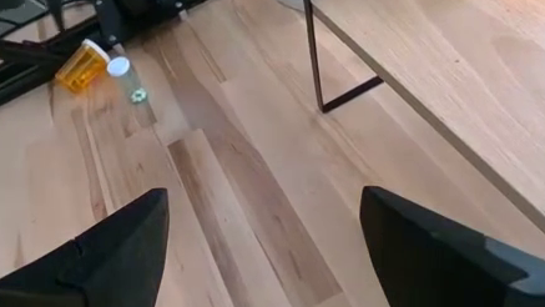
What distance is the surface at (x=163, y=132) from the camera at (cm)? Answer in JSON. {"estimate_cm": 46.7}
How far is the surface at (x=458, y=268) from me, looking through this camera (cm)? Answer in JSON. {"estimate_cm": 7.1}
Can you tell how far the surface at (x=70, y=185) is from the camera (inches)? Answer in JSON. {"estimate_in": 17.7}
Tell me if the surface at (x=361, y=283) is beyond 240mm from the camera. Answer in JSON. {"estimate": true}
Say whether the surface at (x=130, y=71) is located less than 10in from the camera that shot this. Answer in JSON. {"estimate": false}
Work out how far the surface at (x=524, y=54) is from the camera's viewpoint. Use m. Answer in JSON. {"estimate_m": 0.255}
